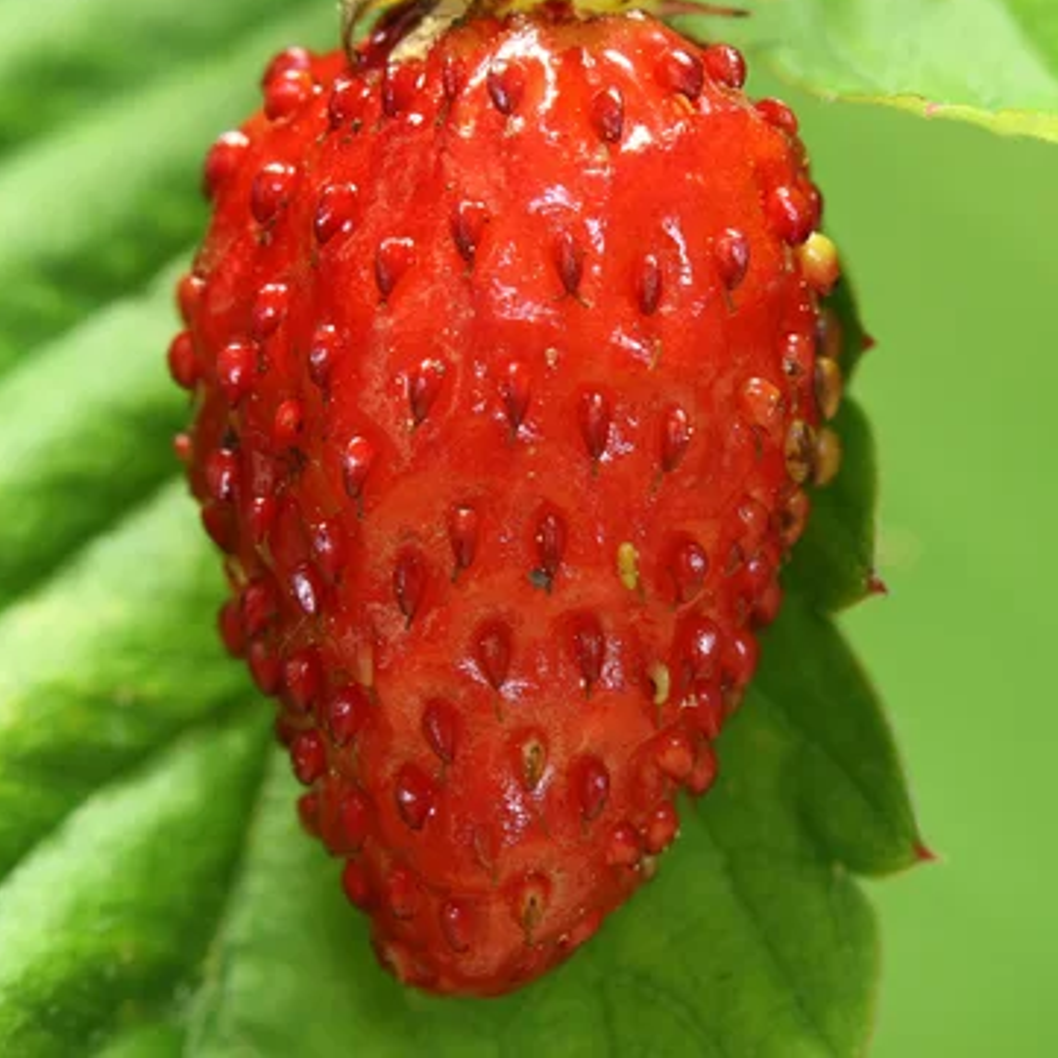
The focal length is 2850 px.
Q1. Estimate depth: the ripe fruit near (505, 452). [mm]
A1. 51

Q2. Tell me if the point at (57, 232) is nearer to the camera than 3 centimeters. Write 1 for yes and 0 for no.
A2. 0

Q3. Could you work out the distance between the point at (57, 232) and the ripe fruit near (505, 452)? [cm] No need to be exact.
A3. 2

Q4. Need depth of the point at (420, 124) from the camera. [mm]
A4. 53

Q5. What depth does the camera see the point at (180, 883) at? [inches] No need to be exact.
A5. 2

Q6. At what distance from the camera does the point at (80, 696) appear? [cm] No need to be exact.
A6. 6

